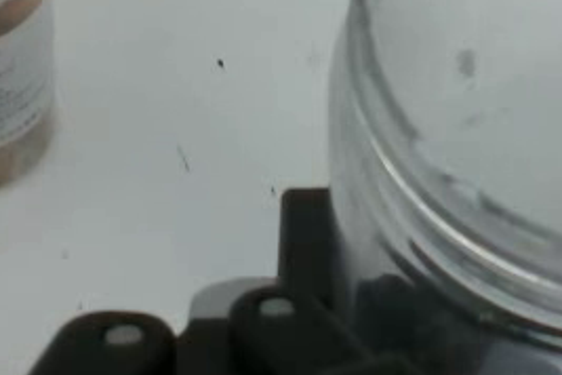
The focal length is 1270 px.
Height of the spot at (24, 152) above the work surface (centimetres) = 1.6
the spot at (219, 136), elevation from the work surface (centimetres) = 0.0
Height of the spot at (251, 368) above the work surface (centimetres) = 27.5
